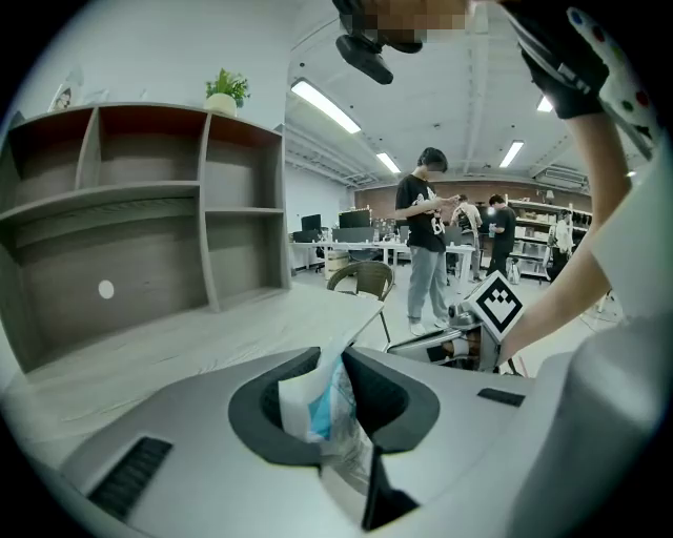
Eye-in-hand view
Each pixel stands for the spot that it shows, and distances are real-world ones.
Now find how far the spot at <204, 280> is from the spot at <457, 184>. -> Roughly 574.7 cm
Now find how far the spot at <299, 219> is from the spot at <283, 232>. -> Roughly 380.3 cm
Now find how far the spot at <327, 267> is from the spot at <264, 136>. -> Roughly 288.6 cm
